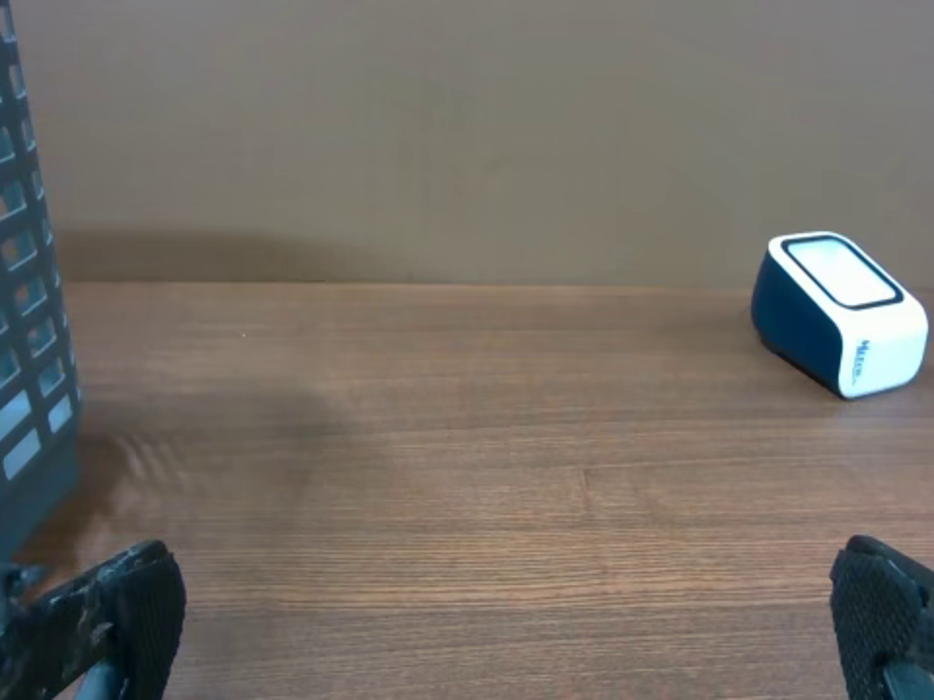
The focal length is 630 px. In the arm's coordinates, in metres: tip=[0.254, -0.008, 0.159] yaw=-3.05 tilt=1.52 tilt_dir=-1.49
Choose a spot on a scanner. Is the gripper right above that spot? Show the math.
Scanner: pixel (839, 314)
Spot straight below the gripper: below the image
Gap right in the image ≈ 0.242 m
Gap up in the image ≈ 0.340 m
Image right, in the arm's axes = (cos(yaw), sin(yaw)) = (cos(-3.05), sin(-3.05)) = (-0.996, -0.091)
Image up, in the arm's axes = (-sin(yaw), cos(yaw)) = (0.091, -0.996)
Move = gap right × image right + gap up × image up = 0.242 × (-0.996, -0.091) + 0.340 × (0.091, -0.996) = (-0.210, -0.361) m
Target = tip + move = (0.254, -0.008) + (-0.210, -0.361) = (0.044, -0.369) m
Length of the move = √((-0.210)² + (-0.361)²) = 0.418 m
Lined up (within 0.02 m)? 0.418 ≥ 0.02, so no
